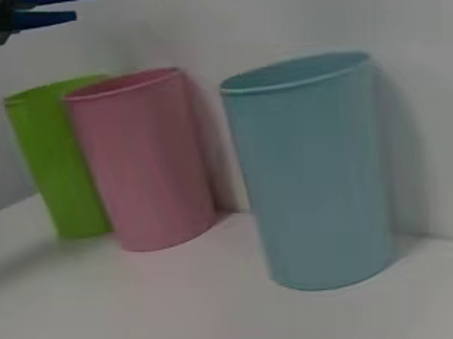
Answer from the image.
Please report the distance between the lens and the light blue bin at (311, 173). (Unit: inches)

21.0 in

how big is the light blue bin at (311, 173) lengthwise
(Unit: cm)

25.4 cm

